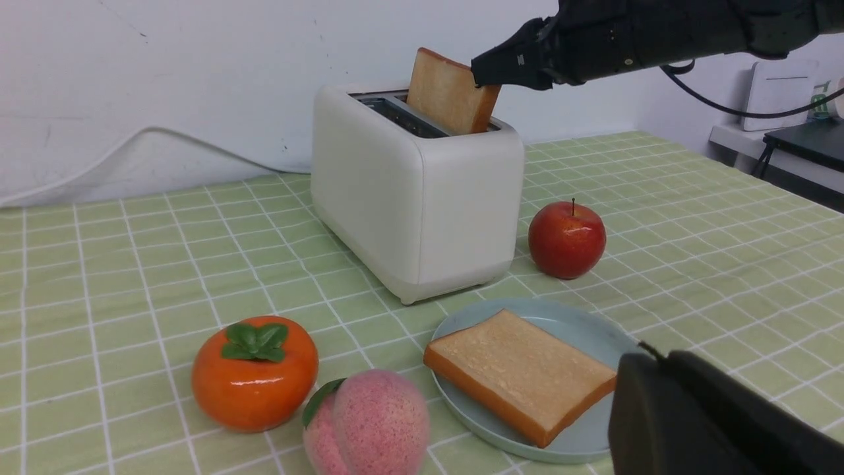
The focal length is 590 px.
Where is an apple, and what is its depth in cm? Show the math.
Location: (567, 233)
Opposite edges: (561, 201), (573, 278)
Apparent size = sqrt((573 - 561)^2 + (278 - 201)^2) = 78 px
True size: about 8.3 cm
Distance = focal length * true size / apparent size = 590 * 8.3 / 78 = 62.8 cm
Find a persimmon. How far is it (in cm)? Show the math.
Location: (256, 363)
Opposite edges: (210, 417), (301, 326)
Apparent size = sqrt((301 - 210)^2 + (417 - 326)^2) = 129 px
True size: about 8.6 cm
Distance = focal length * true size / apparent size = 590 * 8.6 / 129 = 39.3 cm
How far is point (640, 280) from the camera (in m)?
0.651
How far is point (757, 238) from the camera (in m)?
0.773
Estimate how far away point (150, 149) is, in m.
0.733
